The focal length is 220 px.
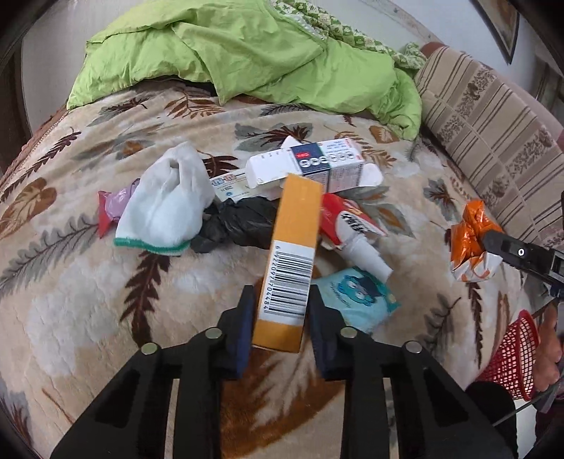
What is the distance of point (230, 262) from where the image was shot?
0.173 meters

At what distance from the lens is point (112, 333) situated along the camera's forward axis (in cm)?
10.6

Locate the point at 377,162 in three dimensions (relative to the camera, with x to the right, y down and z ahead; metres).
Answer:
(0.182, -0.137, 0.365)

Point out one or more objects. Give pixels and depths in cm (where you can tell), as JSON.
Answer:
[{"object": "white-and-blue open box", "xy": [317, 166], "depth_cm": 18.7}, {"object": "red mesh basket", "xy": [515, 357]}, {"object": "red-and-white tube", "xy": [349, 222], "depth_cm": 18.2}, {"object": "long orange cardboard carton", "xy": [291, 254], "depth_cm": 11.3}]

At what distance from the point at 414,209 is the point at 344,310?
0.822ft

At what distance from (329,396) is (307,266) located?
0.097m

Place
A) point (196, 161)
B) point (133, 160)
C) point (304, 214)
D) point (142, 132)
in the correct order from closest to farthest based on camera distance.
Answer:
point (304, 214), point (196, 161), point (133, 160), point (142, 132)

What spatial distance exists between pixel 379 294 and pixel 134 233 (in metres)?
0.185

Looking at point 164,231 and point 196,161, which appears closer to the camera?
point 164,231

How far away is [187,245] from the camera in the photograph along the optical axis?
14.3cm

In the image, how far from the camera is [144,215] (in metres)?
0.128

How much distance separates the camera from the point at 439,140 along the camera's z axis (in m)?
0.580

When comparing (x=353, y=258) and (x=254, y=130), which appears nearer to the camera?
(x=353, y=258)

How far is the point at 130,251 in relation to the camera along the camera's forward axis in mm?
152

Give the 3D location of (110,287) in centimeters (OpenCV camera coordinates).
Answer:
(-13.3, 4.1, 12.7)

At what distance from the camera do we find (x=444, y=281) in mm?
213

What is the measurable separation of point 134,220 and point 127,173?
13.2 cm

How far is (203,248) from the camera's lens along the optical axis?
0.512 ft
